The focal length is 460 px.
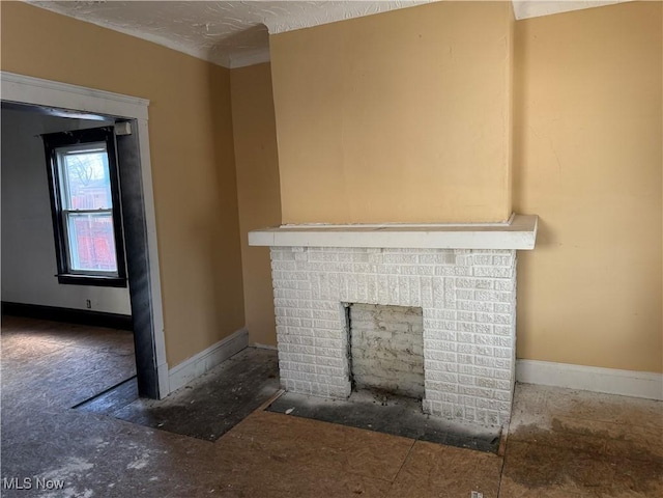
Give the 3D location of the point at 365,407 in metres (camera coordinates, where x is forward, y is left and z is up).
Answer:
(3.01, -0.22, -1.03)

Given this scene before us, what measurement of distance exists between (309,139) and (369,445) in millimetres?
1915

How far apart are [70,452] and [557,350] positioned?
313 centimetres

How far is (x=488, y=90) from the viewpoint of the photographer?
259 cm

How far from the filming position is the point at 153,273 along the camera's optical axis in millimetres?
3205

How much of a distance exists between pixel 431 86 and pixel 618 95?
117cm

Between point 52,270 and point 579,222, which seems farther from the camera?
point 52,270

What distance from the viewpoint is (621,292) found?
9.72 feet

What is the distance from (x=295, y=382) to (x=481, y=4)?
264 cm

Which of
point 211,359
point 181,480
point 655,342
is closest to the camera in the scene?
point 181,480

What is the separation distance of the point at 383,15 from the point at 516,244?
1561 millimetres

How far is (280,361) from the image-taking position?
329cm

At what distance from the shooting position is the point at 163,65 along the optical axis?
3252mm

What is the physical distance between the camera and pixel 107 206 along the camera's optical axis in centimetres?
480

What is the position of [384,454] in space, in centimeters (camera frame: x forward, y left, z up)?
(249, -29, -111)

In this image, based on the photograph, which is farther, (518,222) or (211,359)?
(211,359)

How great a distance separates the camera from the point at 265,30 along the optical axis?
325 centimetres

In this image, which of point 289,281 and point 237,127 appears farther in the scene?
point 237,127

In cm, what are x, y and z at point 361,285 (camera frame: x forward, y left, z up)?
(295, -19, -24)

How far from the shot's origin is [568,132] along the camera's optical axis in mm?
2949

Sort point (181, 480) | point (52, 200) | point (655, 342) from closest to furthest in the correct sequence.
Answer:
point (181, 480)
point (655, 342)
point (52, 200)

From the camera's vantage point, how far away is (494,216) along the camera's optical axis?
2658mm

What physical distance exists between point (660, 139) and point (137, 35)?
3.35m
